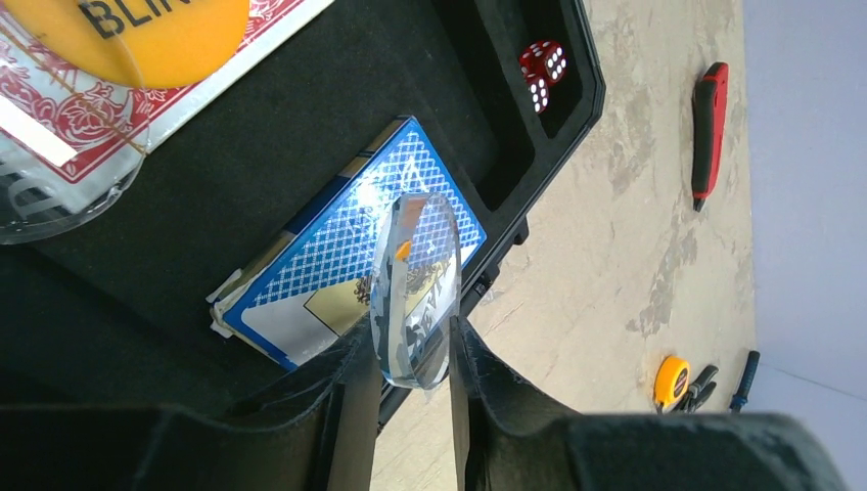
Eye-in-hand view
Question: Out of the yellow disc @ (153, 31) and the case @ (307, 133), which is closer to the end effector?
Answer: case

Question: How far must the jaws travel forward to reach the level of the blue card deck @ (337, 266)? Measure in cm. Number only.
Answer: 1.1

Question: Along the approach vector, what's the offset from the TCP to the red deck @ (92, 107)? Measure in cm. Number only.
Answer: 0.6

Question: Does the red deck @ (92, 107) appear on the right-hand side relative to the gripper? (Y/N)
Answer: N

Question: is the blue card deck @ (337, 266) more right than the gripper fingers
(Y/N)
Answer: N

